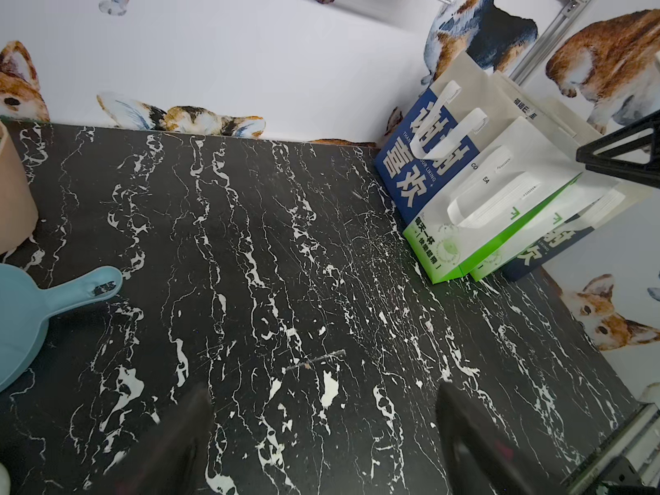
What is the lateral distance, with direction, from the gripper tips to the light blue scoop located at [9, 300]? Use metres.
left by 0.329
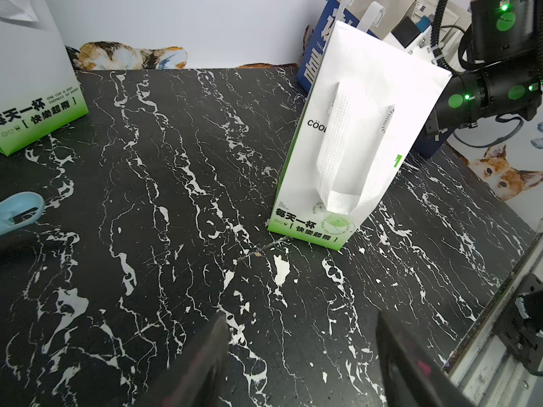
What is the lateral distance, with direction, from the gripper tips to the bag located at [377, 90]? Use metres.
right by 0.066
